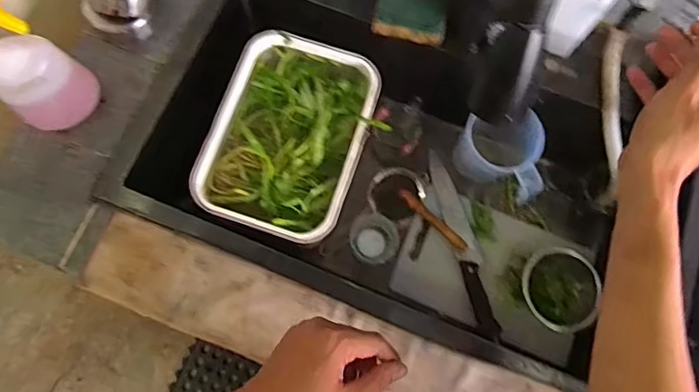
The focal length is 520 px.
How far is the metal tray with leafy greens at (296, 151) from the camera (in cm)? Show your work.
Opposite edges: (321, 43), (254, 230)
Actual span ~ 28.0 cm
Apparent span = sqrt((321 - 254)**2 + (230 - 43)**2) = 199 px
Distance from the camera = focal length * actual span / apparent span = 520 * 28.0 / 199 = 73.2 cm
